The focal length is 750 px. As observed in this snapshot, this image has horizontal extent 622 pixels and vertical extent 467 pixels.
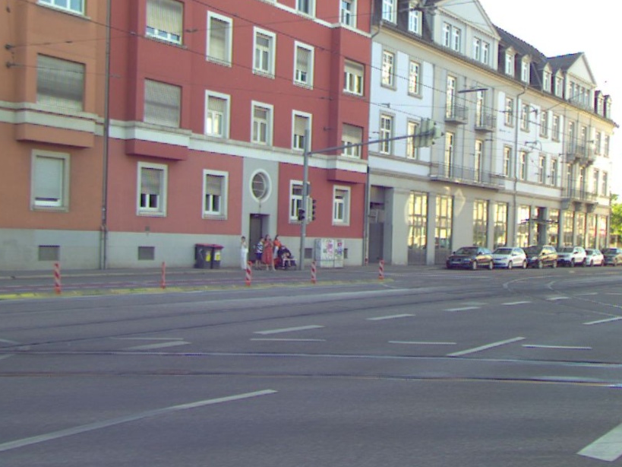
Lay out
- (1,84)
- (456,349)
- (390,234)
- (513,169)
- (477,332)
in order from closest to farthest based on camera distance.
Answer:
(456,349) → (477,332) → (1,84) → (390,234) → (513,169)

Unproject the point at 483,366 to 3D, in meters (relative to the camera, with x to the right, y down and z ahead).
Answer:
(2.02, 1.49, 8.78)

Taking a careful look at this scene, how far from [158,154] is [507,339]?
22.8m

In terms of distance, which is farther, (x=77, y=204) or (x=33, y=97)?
(x=77, y=204)

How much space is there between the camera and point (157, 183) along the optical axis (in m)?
31.4

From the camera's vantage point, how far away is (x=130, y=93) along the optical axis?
29429 millimetres

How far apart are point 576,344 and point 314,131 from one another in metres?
29.8

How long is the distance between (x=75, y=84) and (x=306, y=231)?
50.0 feet

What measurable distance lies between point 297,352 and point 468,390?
2582 mm

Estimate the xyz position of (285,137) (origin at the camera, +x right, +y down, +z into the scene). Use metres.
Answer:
(-1.26, -4.63, 37.67)

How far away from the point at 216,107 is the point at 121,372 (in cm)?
2770

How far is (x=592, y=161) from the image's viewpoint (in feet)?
244

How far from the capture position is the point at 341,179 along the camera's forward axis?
4142 cm

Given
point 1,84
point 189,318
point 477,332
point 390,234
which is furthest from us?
point 390,234

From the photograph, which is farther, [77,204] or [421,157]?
[421,157]

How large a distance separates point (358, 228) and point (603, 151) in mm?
43902

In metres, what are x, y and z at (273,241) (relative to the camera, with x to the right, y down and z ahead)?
(-1.80, 0.38, 36.03)

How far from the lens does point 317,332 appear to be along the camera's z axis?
1111cm

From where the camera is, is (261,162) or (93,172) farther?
(261,162)

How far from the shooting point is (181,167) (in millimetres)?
32220

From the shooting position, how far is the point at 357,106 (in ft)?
136

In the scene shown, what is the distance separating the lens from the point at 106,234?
29.2m

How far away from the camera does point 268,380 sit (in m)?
7.32
